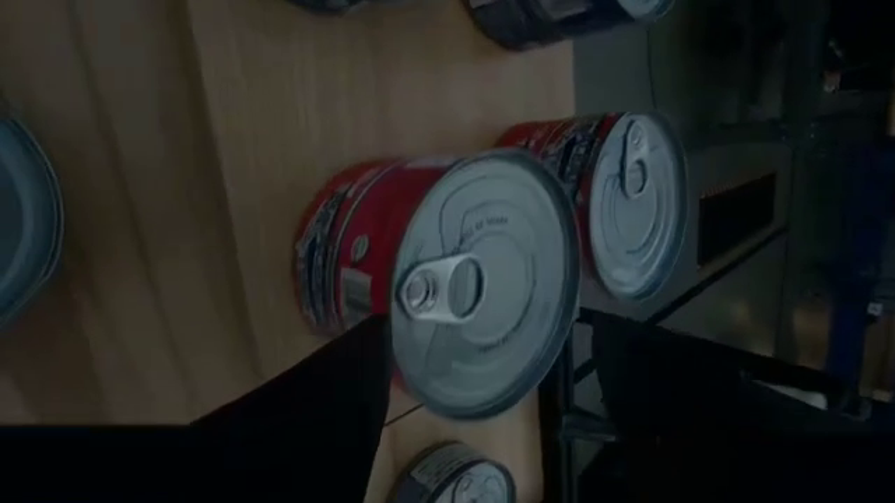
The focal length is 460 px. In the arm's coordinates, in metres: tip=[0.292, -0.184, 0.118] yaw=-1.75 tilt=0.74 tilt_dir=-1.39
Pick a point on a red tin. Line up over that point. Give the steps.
Red tin: at (481, 285)
Going straight down, the gripper lands at: (433, 312)
Offset right in the picture ≈ 0.019 m
Offset up in the picture ≈ 0.006 m
Picture right, in the arm's axes = (cos(yaw), sin(yaw)) = (cos(-1.75), sin(-1.75)) = (-0.178, -0.984)
Picture up, in the arm's axes = (-sin(yaw), cos(yaw)) = (0.984, -0.178)
Move = offset right × picture right + offset up × picture up = 0.019 × (-0.178, -0.984) + 0.006 × (0.984, -0.178) = (0.003, -0.020) m
New position = tip + move = (0.292, -0.184) + (0.003, -0.020) = (0.295, -0.204) m
Distance to move = √(0.003² + (-0.020)²) = 0.02022 m
Lined up to begin with (within 0.02 m)? 0.02022 ≥ 0.02, so no
